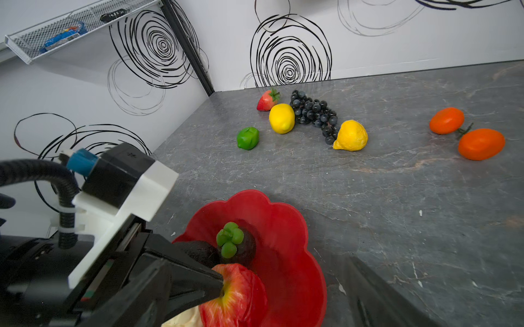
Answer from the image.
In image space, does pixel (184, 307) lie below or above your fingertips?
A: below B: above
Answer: A
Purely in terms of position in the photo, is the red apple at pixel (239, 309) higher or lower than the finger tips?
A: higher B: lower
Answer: B
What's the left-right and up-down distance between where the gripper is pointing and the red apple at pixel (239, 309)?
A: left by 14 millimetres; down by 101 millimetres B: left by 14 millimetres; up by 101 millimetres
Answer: A
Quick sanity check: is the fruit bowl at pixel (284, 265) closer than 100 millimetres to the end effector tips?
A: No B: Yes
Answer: A
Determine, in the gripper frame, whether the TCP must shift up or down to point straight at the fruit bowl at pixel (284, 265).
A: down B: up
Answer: A
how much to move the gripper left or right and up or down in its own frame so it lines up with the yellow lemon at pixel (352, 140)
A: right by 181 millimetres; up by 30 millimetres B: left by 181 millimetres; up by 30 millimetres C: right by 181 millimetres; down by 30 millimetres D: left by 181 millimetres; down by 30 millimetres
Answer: C
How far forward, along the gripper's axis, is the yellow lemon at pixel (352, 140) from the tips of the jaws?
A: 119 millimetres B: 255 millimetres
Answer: B
